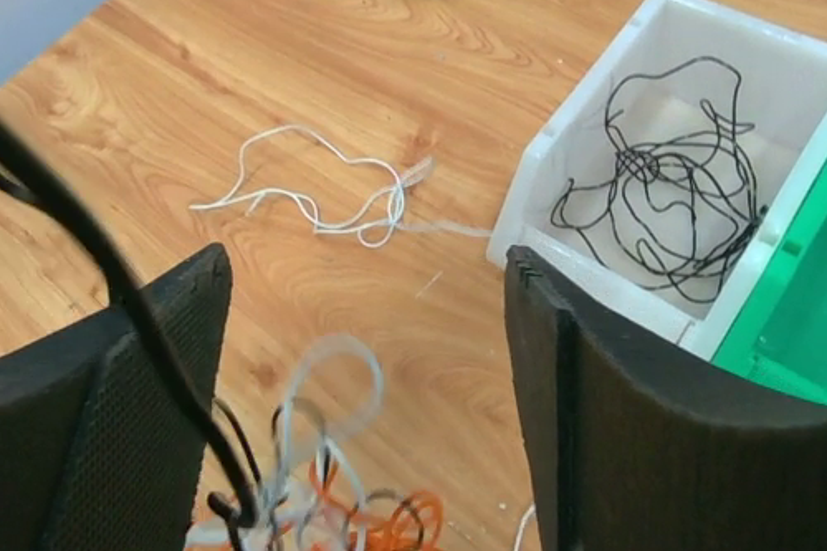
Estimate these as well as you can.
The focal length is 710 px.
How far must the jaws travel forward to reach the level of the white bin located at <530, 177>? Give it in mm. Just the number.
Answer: 149
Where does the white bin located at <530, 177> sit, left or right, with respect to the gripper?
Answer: right
